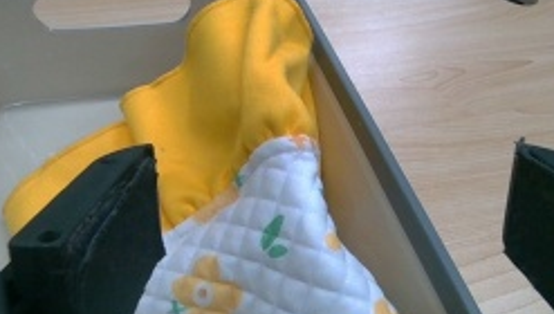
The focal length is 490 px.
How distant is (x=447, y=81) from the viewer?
14.73 inches

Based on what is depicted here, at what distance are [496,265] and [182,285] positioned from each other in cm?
17.9

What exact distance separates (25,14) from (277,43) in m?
0.146

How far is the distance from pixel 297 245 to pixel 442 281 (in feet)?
0.164

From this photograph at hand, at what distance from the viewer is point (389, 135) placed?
0.329 m

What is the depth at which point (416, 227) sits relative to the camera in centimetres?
17.5

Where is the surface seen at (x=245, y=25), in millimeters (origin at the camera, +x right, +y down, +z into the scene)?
(-13, -56, 206)

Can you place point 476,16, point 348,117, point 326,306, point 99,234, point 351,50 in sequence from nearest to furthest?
1. point 99,234
2. point 326,306
3. point 348,117
4. point 351,50
5. point 476,16

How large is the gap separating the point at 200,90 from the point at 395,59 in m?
0.215

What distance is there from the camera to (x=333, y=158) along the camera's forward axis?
0.226m

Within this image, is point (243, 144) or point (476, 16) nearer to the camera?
point (243, 144)

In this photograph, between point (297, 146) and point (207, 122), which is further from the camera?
point (207, 122)

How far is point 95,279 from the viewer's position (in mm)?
70

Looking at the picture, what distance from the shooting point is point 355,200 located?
0.690 feet

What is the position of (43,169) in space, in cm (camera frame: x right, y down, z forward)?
(-11.2, 0.6, 23.6)

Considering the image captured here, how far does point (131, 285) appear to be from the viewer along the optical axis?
82 millimetres

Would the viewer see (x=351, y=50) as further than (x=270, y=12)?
Yes

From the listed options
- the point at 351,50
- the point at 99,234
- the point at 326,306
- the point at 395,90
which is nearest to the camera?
the point at 99,234

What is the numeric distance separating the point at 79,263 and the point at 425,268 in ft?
0.434

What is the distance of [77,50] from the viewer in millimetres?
283

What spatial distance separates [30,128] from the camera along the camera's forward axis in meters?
0.288

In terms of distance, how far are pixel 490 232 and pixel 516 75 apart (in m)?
0.168

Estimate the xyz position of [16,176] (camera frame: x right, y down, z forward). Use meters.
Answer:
(-0.142, 0.010, 0.267)
